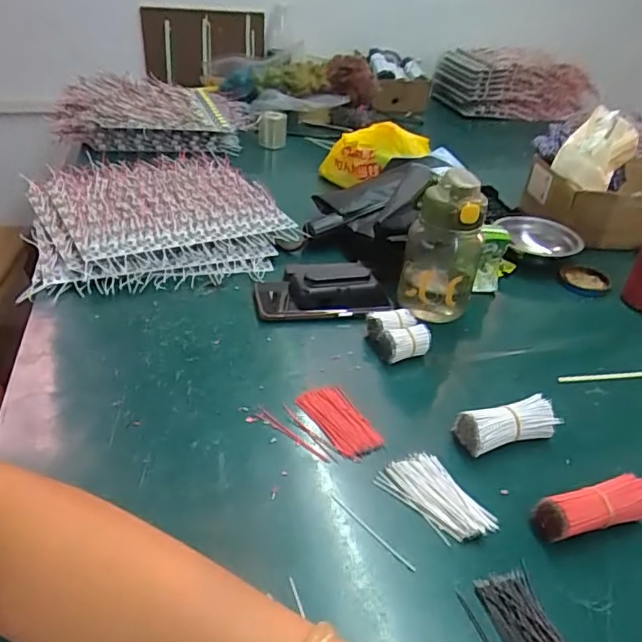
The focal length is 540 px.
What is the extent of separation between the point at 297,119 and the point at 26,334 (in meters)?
0.834

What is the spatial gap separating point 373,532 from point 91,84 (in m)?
1.025

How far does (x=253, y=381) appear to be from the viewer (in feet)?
1.734

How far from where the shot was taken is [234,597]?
275 millimetres

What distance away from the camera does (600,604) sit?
1.233ft

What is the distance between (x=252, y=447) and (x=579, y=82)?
1322mm

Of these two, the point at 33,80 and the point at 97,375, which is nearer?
the point at 97,375

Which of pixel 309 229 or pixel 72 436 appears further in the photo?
pixel 309 229

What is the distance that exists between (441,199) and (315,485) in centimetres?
32.8

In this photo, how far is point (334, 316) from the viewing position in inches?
24.91

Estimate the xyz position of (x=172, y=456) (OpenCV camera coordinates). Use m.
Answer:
(-0.123, 0.112, 0.444)

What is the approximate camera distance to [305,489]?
1.416ft

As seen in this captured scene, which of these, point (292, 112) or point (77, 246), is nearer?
point (77, 246)

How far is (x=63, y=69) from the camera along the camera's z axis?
3.602 ft

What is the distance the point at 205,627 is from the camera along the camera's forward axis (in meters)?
0.265

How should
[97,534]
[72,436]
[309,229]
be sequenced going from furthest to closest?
[309,229]
[72,436]
[97,534]

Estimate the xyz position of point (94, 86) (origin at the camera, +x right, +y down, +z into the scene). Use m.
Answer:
(-0.444, -0.458, 1.052)

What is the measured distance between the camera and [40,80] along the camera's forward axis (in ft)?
3.650

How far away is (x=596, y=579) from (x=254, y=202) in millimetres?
619

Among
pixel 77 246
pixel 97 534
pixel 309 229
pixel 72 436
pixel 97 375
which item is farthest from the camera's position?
pixel 309 229

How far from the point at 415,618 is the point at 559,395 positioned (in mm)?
296

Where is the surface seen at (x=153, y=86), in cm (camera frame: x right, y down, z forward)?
(-35.4, -49.3, 113.2)

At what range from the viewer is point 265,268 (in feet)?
2.336
